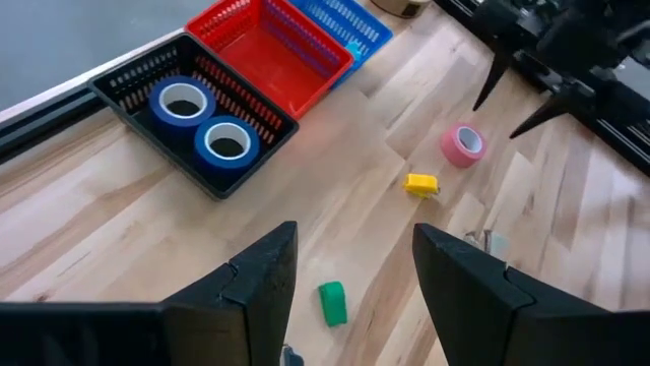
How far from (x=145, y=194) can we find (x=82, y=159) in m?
0.065

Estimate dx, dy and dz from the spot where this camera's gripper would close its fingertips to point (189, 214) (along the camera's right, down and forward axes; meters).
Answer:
(-0.141, 0.007, 0.202)

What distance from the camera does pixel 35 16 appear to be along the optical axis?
1.285m

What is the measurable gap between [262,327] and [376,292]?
292 mm

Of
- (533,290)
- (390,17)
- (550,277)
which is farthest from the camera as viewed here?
(390,17)

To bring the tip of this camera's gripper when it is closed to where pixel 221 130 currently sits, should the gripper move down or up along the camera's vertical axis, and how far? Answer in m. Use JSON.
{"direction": "up", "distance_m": 0.076}

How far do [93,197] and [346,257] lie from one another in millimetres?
243

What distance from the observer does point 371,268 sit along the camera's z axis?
0.351m

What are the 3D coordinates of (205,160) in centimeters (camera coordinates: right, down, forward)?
(-11.5, -2.5, 31.2)

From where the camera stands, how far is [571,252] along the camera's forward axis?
0.469 metres

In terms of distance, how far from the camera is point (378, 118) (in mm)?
454

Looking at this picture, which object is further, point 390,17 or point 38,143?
point 390,17

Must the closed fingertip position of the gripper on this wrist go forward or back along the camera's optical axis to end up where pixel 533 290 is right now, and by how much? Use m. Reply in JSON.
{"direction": "back", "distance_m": 0.046}

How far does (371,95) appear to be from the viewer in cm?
47.0

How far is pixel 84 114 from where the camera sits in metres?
0.314

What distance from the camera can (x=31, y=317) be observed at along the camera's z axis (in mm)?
35

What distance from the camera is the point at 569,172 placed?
55.5cm

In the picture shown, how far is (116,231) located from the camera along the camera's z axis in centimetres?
28.3

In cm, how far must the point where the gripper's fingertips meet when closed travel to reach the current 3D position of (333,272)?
23.6

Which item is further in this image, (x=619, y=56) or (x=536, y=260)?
(x=536, y=260)

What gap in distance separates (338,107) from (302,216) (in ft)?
0.547

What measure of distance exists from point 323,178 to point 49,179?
256 millimetres

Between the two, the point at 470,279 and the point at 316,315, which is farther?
the point at 316,315

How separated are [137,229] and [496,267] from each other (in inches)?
11.81

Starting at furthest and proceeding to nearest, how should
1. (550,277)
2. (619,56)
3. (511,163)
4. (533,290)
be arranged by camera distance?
(511,163)
(550,277)
(619,56)
(533,290)

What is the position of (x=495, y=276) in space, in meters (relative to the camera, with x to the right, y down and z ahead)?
(0.035, 0.019, 0.069)

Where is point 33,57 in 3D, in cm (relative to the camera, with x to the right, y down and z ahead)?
(-109.5, -47.8, 121.2)
